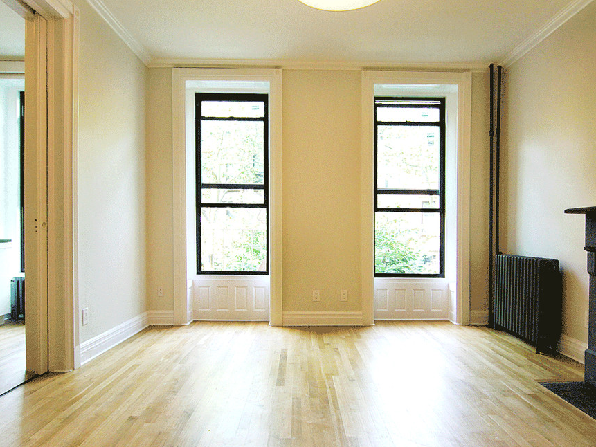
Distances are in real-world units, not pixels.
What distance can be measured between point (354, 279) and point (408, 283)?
75 centimetres

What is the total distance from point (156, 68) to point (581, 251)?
4598 millimetres

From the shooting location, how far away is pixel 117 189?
397 centimetres

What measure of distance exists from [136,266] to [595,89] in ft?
14.6

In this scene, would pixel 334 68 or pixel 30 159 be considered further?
pixel 334 68

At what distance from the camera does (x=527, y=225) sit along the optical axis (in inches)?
162

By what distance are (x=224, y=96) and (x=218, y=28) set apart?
1.21 meters

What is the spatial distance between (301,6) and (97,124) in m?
1.99

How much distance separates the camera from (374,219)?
197 inches

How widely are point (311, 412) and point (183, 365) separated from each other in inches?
51.8

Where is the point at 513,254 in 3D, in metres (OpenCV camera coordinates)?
(2.35, 0.34, 4.42)

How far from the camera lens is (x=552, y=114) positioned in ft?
12.0

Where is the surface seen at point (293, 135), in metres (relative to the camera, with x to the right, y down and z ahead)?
(-0.05, -0.99, 4.69)

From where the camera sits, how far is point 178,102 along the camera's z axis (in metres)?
4.71

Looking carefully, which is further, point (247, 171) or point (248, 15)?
point (247, 171)

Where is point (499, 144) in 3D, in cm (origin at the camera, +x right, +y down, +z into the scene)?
(230, -89, 463)

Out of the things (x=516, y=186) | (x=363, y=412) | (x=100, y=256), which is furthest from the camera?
(x=516, y=186)

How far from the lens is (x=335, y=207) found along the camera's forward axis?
15.4 feet

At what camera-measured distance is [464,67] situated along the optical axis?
4.64 meters

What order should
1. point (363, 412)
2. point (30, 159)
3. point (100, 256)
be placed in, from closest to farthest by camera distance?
1. point (363, 412)
2. point (30, 159)
3. point (100, 256)

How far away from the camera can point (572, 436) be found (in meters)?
2.04

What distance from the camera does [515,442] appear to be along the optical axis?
6.48 feet

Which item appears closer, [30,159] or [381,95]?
[30,159]
